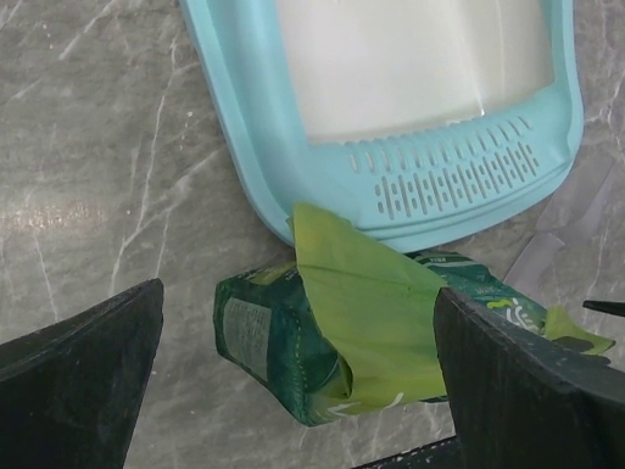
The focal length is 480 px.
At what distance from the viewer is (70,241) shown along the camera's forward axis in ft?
1.163

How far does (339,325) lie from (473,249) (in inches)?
12.23

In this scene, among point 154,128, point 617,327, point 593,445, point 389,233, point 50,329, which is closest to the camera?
point 593,445

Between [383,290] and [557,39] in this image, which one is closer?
[383,290]

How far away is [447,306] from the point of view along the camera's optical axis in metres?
0.133

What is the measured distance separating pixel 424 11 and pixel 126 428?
1.614 ft

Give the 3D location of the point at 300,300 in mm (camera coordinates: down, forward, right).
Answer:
(39, 284, -7)

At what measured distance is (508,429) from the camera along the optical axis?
9.0 centimetres

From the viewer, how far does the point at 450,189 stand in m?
0.362

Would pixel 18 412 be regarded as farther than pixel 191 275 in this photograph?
No

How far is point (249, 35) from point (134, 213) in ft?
0.548

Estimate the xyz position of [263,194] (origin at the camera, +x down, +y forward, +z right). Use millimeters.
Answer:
(-27, 316, -32)

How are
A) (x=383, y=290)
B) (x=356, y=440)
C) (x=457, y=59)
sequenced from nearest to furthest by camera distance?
(x=383, y=290) → (x=356, y=440) → (x=457, y=59)

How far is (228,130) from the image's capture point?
31.3cm

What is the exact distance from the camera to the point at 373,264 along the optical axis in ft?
0.904

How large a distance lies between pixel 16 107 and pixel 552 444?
0.395 meters

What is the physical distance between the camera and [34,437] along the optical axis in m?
0.083

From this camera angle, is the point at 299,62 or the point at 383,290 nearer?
the point at 383,290

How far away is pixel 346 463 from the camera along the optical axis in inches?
16.62

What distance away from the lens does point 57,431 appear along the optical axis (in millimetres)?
91

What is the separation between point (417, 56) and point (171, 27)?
0.241 metres

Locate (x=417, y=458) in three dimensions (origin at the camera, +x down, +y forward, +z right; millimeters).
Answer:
(212, 447, 99)

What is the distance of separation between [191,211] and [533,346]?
0.330m
